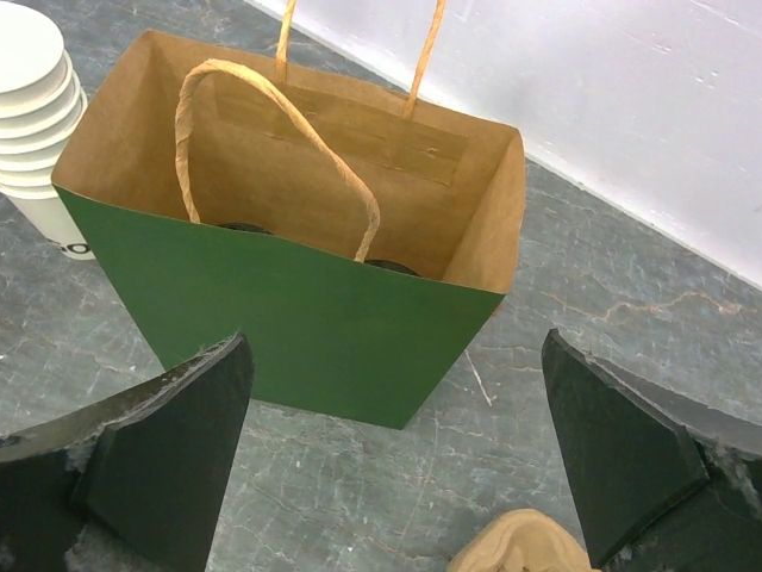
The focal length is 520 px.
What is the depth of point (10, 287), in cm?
46.5
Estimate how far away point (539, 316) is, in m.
0.559
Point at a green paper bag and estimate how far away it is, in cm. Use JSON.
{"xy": [293, 309], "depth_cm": 28.6}
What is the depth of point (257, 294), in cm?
27.7
